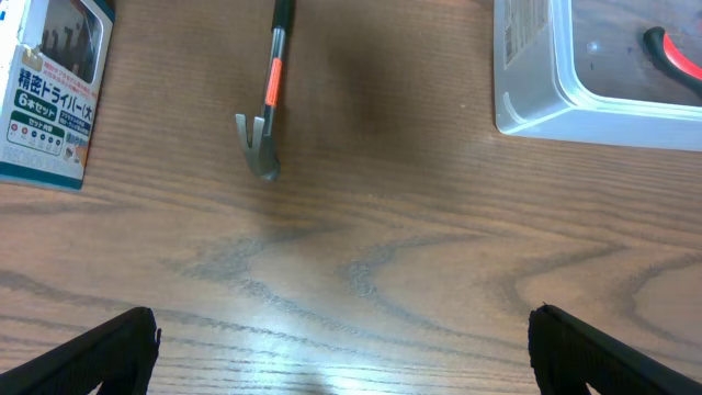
Looking through the wrist camera, on which side of the gripper would you not find the long orange-red sticker located at [274, 82]: left or right? Answer: Right.
With the camera looking straight north, which compass direction, west or east, leads from the black rounded tool handle located at [671, 61] toward the long orange-red sticker located at [274, 82]? Answer: West.
